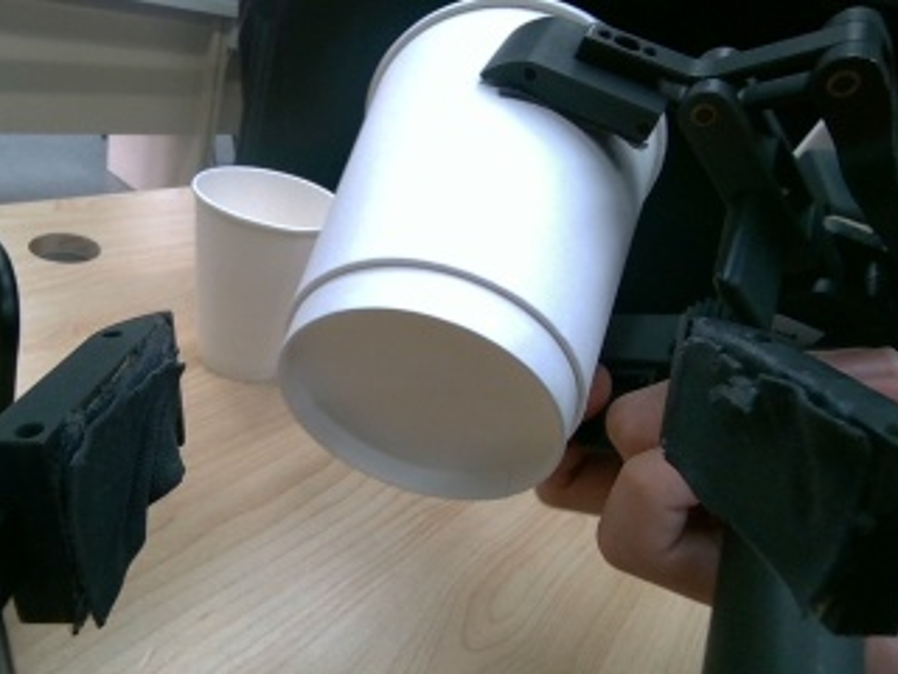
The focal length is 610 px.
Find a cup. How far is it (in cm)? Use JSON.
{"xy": [248, 301], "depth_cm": 34.0}
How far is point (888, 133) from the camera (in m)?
0.108
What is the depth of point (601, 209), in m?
0.127
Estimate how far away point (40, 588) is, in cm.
7.1
